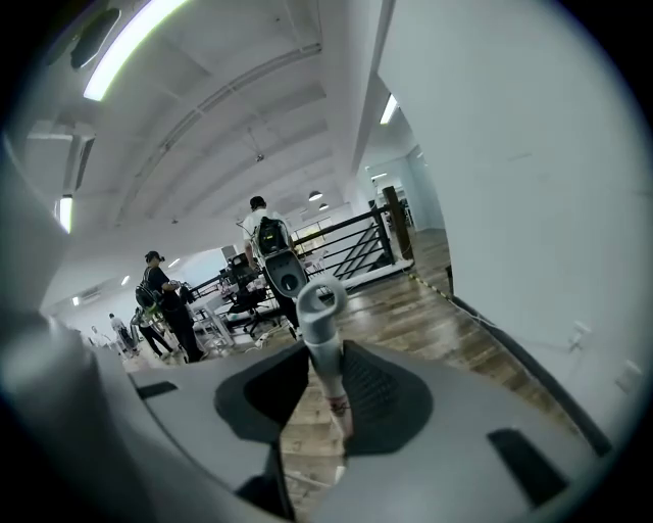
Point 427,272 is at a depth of 1.88 meters.
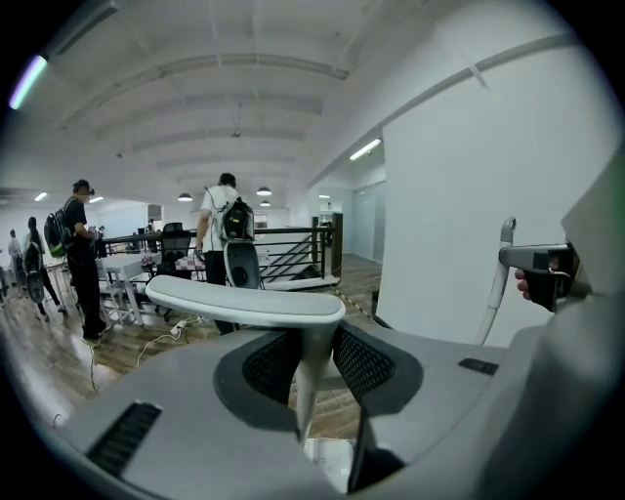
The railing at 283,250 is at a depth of 2.45 meters.
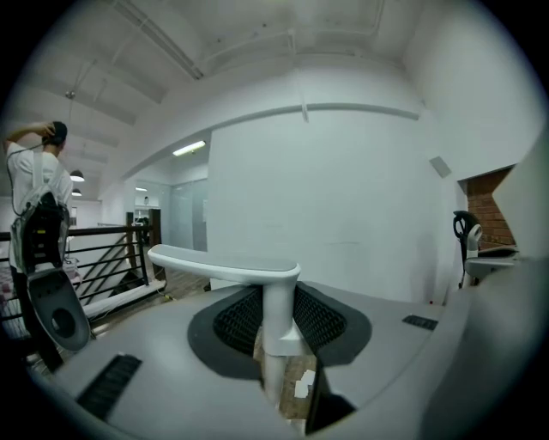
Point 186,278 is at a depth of 1.93 meters.
